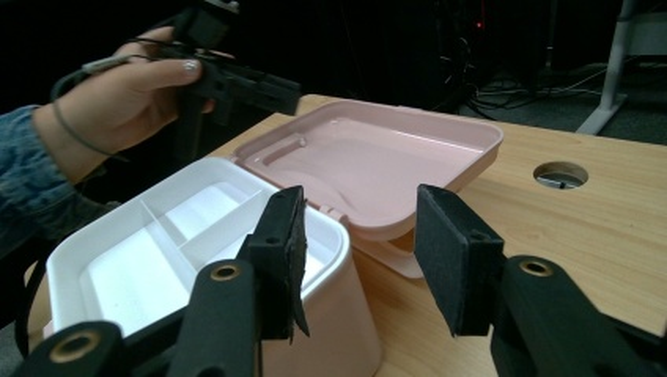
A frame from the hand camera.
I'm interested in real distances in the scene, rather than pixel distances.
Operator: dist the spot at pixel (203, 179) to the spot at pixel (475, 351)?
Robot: approx. 275 mm
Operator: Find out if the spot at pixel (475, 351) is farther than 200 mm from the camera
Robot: yes
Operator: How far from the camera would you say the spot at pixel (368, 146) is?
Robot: approx. 349 mm
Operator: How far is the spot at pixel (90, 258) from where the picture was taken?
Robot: approx. 285 mm
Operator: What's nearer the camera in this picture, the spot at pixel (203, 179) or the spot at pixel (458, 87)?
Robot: the spot at pixel (203, 179)
